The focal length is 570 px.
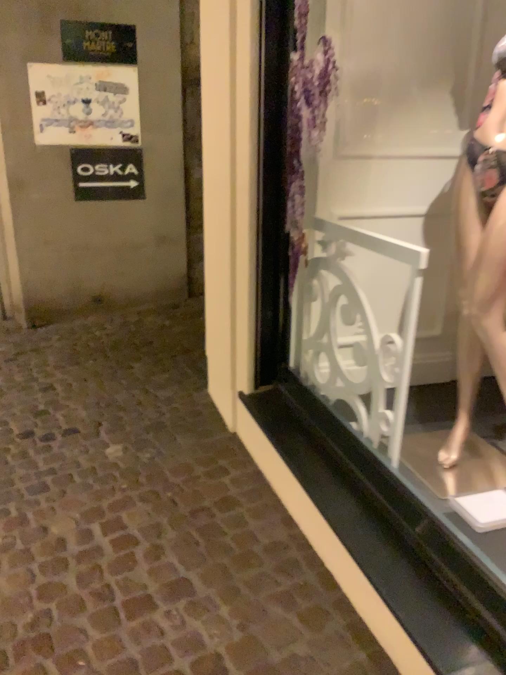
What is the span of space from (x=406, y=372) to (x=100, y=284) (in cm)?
343

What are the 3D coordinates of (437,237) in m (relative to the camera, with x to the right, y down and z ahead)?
(0.79, -0.39, 2.41)

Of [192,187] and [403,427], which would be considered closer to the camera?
[403,427]

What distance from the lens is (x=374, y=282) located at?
7.97 ft

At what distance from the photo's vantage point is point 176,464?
2520mm

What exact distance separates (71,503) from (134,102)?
329 centimetres

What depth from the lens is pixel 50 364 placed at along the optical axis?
3756 millimetres

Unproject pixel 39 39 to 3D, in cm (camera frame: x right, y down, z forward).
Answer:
(-153, -209, 408)

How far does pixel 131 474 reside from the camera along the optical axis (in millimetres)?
2445

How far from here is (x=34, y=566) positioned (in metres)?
1.92

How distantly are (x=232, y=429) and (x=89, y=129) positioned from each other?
283 cm

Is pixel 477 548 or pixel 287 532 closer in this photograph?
pixel 477 548

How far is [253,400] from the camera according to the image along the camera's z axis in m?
2.49

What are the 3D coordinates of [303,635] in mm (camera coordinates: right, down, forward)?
(143, 853, 1583)

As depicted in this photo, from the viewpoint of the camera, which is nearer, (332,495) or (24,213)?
(332,495)

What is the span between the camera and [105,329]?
4.37m

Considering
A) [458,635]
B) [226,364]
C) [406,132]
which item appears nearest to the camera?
[458,635]

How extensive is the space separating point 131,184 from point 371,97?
286 cm

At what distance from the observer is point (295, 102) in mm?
2045

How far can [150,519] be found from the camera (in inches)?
84.4

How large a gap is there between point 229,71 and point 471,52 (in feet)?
3.14

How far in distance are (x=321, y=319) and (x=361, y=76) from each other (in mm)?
951

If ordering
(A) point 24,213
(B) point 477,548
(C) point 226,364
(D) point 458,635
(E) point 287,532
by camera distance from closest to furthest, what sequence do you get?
(D) point 458,635, (B) point 477,548, (E) point 287,532, (C) point 226,364, (A) point 24,213
